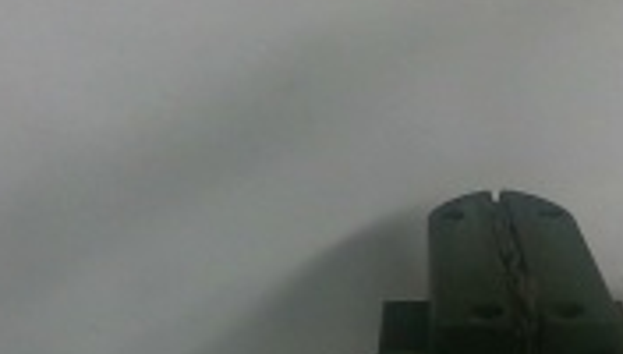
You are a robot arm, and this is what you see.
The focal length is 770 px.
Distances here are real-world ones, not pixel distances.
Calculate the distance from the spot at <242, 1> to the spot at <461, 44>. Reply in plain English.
The distance is about 38 mm.
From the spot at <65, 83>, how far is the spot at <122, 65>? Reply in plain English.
Just about 9 mm.
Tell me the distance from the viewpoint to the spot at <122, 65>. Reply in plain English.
133 mm or so.
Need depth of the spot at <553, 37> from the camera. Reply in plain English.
Roughly 130 mm from the viewpoint.
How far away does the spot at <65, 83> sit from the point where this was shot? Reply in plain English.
Around 133 mm.
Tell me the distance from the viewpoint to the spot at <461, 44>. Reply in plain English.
131 mm, roughly.
